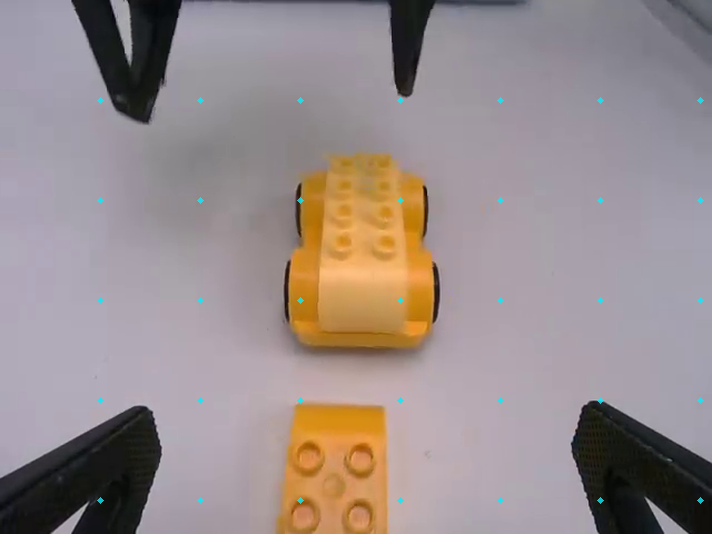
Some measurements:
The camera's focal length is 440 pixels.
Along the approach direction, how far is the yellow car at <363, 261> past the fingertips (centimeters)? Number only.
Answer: 7.3
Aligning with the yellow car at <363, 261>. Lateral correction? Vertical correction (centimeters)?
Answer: left 0.1; up 0.6
